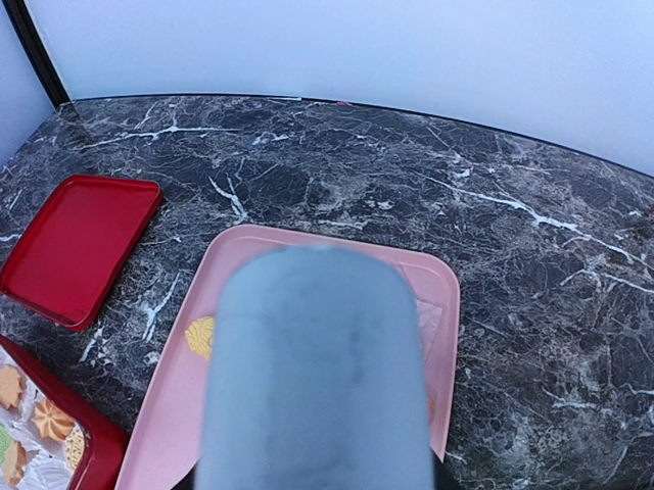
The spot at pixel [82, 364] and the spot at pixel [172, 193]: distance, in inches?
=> 8.1
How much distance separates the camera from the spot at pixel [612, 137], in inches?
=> 14.5
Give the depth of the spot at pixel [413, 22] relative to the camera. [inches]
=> 13.9
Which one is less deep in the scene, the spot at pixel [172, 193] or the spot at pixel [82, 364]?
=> spot at pixel [82, 364]
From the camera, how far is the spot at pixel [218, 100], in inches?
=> 18.5
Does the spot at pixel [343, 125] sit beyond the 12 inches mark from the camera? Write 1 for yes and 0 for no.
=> 1
